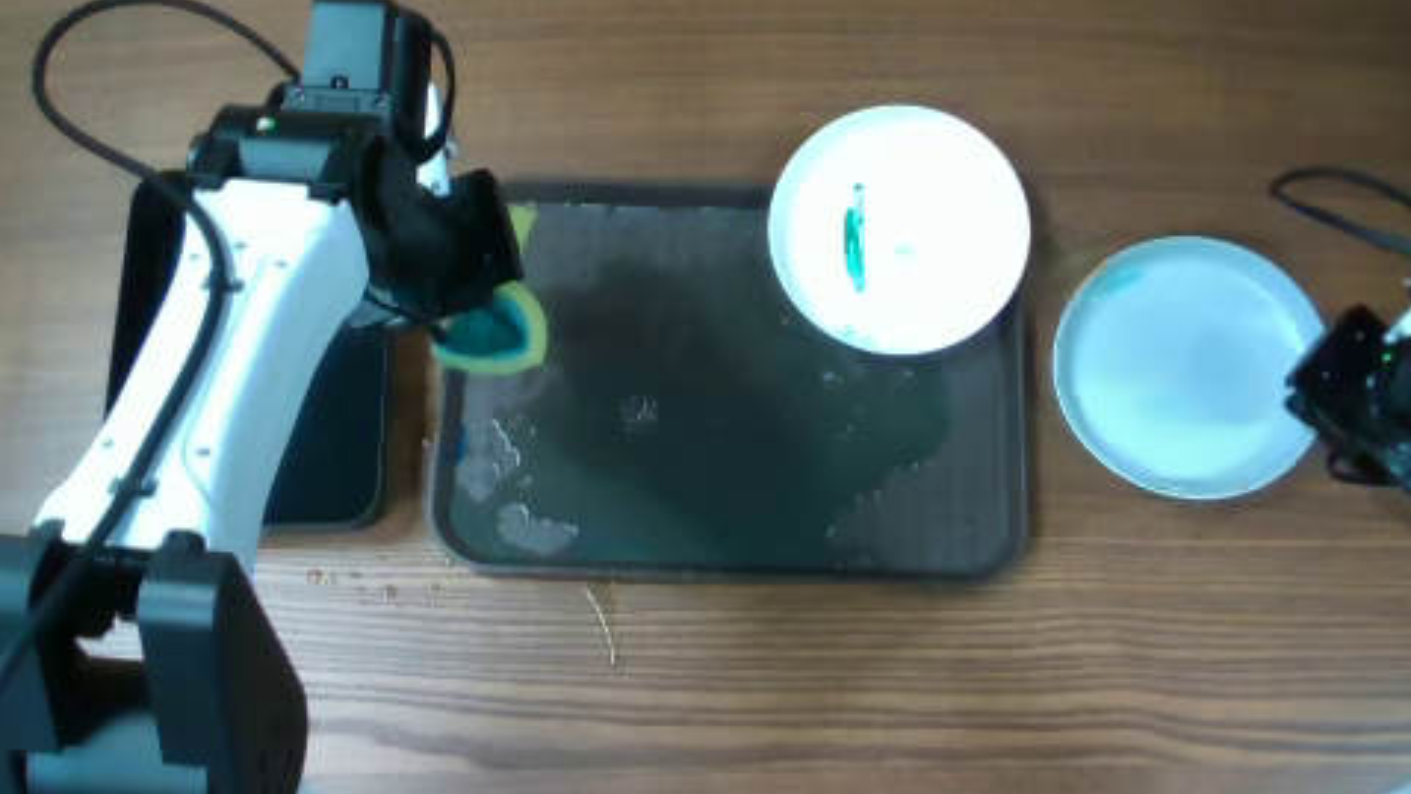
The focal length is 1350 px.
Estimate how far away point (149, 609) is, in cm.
42.9
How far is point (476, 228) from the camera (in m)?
0.745
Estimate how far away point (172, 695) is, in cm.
44.3
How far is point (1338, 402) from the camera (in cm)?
79.2
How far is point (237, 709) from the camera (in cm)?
44.8
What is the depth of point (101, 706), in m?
0.470
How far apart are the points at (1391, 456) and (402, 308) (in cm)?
57.7
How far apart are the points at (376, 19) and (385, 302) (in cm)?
17.1
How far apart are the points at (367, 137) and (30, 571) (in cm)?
23.3
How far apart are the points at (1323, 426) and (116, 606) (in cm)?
66.1
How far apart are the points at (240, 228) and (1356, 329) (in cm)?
62.3
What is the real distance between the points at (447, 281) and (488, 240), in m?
0.032
